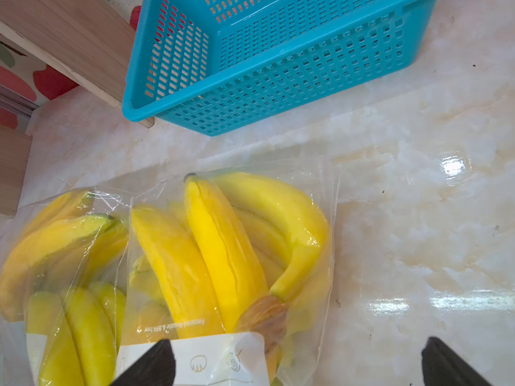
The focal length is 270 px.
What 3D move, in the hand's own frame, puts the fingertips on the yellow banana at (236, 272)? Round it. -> left: 4 centimeters, down: 3 centimeters and forward: 8 centimeters
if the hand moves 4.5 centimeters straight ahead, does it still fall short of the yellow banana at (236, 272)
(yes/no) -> yes
